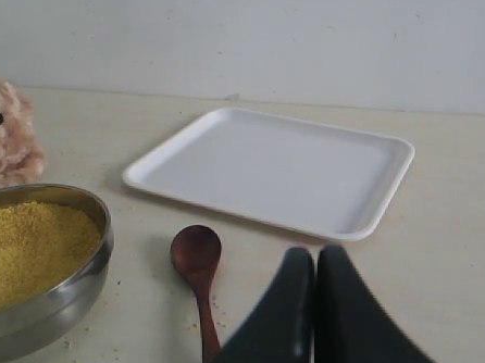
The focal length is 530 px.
To line the gripper up with the spoon seen at [196, 255], it needs to move 4 inches to the left.
The axial distance from the jaws to the spoon seen at [196, 255] is 10 inches.
The gap between the jaw tips and the bowl seen at [38, 274] is about 12 inches.
Straight-line range from the fingertips to the tray seen at [272, 170]: 17 inches.
